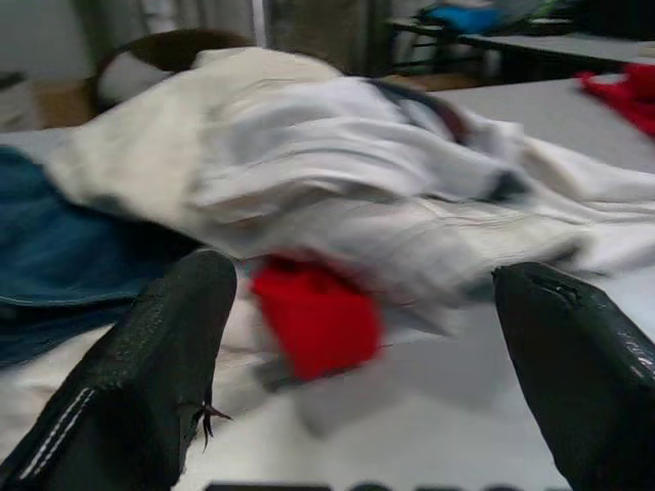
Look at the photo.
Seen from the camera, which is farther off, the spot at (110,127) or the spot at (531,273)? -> the spot at (110,127)
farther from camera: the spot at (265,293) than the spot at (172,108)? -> no
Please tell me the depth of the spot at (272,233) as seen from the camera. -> 24.1 cm
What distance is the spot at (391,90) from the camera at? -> 29.5 cm
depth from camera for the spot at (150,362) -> 6.2 cm
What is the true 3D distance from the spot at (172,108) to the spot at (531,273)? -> 34.6 cm
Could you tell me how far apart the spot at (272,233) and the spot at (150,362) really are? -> 18.1 cm
